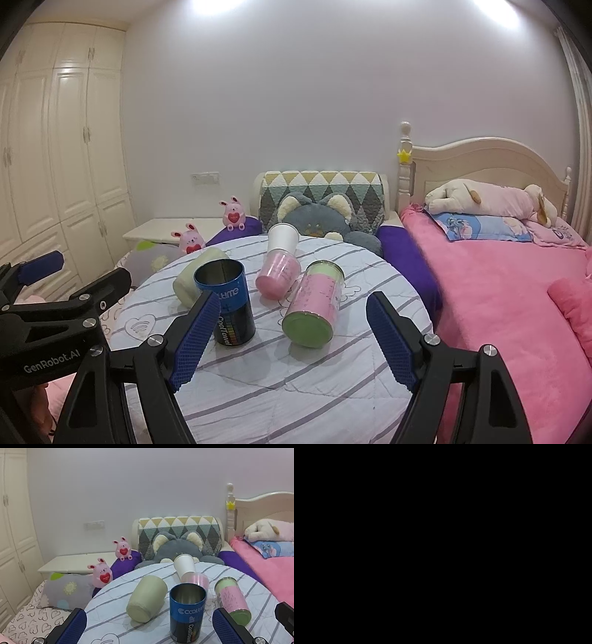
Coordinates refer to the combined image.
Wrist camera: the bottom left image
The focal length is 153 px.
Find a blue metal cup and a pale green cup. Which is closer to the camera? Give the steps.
Blue metal cup: pixel (187, 615), depth ≈ 23.6 cm
Pale green cup: pixel (146, 597), depth ≈ 33.3 cm
Comparison: 23.6 < 33.3
Answer: blue metal cup
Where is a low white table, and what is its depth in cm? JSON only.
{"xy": [73, 563], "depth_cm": 138.9}
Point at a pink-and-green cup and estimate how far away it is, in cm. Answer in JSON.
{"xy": [233, 601], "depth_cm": 27.3}
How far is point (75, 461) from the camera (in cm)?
112.2
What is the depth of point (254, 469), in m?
0.924
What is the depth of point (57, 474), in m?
1.192
